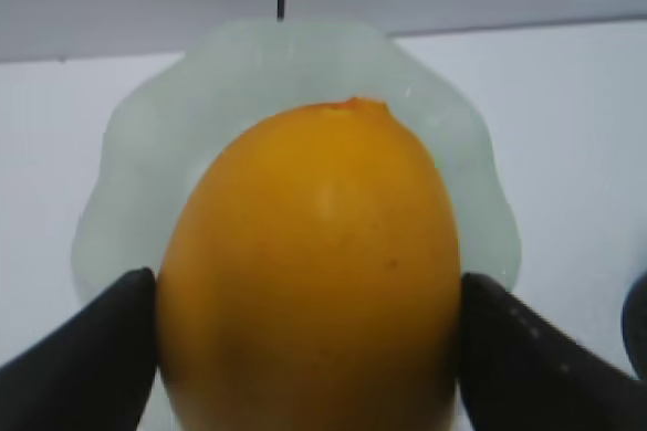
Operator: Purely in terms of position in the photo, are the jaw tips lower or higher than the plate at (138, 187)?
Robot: lower
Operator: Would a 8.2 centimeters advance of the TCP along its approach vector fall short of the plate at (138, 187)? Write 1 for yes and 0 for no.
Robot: 1
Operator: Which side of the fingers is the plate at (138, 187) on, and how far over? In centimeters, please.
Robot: left: 8.2 centimeters
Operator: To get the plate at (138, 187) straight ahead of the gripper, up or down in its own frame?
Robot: down
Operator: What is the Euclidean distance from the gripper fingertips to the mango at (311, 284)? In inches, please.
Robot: 1.4 inches
